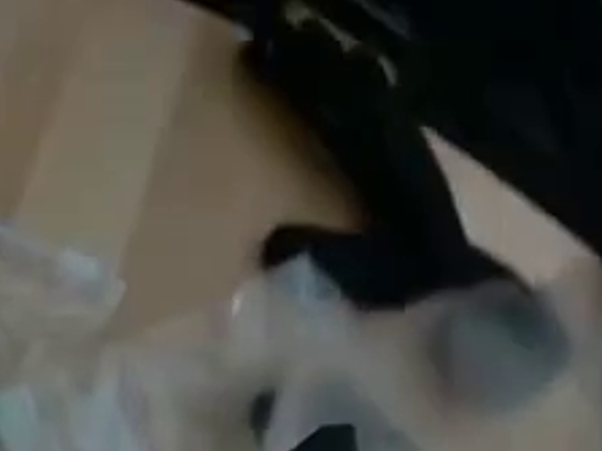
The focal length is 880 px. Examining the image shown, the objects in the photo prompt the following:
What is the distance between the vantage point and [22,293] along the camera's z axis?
0.33m

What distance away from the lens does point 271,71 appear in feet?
1.46

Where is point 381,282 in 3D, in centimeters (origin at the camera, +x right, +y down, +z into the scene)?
(3.9, 2.7, 41.0)

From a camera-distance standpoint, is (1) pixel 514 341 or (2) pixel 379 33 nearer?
(2) pixel 379 33

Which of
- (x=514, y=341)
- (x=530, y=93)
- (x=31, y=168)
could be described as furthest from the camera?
(x=514, y=341)

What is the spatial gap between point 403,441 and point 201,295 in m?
0.10

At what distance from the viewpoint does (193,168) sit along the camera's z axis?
0.40 m

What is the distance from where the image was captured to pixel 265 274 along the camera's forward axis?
383 mm

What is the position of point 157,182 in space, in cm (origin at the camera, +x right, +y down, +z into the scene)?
(-5.8, -1.7, 38.3)

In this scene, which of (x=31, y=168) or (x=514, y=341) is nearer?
(x=31, y=168)

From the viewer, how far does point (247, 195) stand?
407mm

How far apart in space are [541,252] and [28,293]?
308 millimetres

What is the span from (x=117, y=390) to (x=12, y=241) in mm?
66

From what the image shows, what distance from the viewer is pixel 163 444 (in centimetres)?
32.6

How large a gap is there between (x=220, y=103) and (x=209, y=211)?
0.06 m

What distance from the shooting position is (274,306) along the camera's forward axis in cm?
37.3

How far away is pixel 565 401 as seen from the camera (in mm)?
470

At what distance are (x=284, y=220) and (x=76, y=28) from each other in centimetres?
11.9

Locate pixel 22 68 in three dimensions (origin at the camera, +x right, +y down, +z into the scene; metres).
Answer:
(-0.108, -0.061, 0.372)

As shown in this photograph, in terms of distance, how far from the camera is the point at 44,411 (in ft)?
1.01

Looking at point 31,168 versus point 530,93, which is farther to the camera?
point 31,168

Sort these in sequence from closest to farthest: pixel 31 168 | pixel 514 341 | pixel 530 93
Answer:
1. pixel 530 93
2. pixel 31 168
3. pixel 514 341

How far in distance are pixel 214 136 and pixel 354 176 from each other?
0.238 ft
